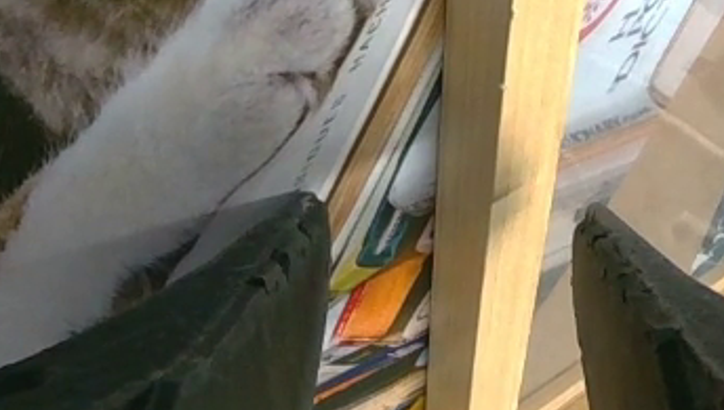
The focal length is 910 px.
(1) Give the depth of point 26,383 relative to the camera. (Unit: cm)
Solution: 7.8 centimetres
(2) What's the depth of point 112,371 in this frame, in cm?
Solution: 8.1 centimetres
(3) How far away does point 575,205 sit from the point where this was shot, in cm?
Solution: 20.1 centimetres
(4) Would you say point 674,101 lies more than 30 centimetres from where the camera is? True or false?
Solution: false
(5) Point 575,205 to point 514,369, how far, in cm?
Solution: 3.8 centimetres
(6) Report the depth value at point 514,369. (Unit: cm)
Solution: 19.8 centimetres
